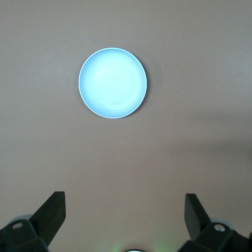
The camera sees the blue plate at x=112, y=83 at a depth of 24 in.
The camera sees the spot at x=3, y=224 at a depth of 30 in.
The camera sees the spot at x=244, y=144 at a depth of 23 in.
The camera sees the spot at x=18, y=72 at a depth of 26 in.
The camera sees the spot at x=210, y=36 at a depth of 22 in.
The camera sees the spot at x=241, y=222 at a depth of 25 in.
